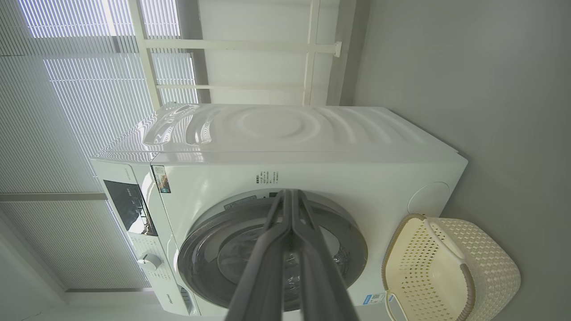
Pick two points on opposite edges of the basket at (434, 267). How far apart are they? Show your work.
Actual size ≈ 31.2 cm
Edge pixels: (381, 267), (517, 267)
Size in pixels = 517 - 381 = 136 px
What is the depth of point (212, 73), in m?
1.307
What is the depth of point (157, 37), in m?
1.195
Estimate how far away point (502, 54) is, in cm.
43.2
